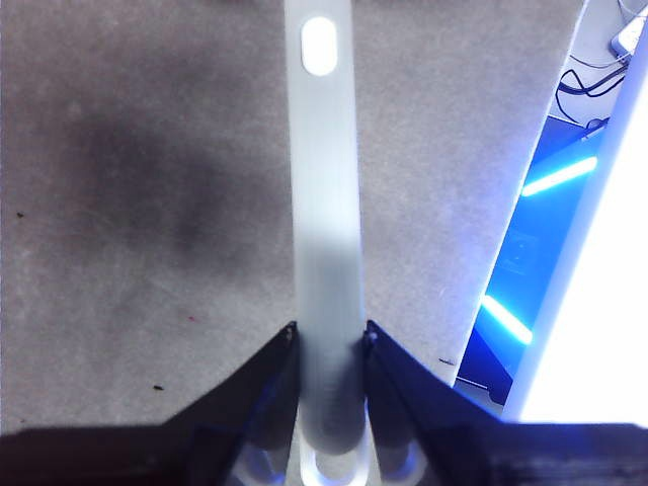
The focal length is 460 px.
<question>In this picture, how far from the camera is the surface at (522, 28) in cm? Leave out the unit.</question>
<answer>24.0</answer>
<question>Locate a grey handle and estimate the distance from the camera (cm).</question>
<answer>(324, 244), 11.4 centimeters</answer>
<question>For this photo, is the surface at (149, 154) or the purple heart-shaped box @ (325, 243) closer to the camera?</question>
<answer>No purple heart-shaped box in view</answer>
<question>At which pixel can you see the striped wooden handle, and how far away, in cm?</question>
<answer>Not visible</answer>
